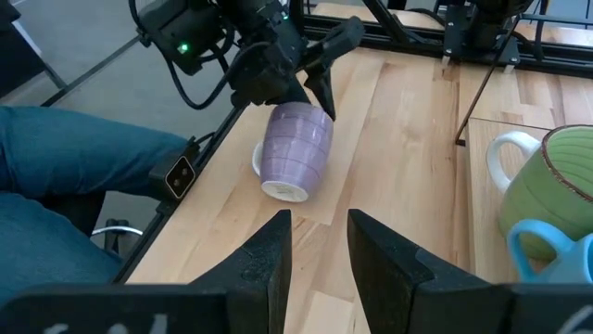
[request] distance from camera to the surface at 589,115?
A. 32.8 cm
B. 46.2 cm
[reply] B
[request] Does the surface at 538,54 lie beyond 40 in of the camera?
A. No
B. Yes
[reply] A
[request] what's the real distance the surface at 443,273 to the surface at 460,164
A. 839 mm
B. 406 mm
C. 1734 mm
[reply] B
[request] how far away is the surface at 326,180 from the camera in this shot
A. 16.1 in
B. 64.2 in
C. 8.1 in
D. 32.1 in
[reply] A
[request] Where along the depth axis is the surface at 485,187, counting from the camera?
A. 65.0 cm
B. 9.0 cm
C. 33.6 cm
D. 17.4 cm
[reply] C
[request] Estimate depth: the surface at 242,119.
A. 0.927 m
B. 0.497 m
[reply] B
